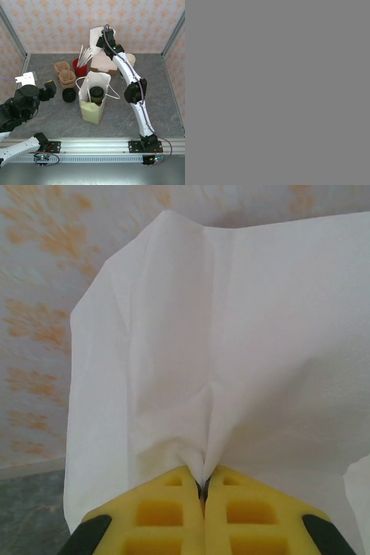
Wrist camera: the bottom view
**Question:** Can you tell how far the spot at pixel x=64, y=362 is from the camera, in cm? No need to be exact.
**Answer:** It's 29 cm away.

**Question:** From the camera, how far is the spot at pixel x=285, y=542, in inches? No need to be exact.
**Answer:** About 2 in from the camera.

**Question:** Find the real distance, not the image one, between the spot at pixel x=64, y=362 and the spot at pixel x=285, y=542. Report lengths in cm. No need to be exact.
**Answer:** About 27 cm, straight-line.

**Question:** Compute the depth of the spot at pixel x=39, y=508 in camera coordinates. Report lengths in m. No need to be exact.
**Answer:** 0.44 m, roughly.

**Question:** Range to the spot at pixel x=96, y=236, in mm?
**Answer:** Depth: 190 mm.

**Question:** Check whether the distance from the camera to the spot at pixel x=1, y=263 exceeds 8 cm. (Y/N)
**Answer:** Y

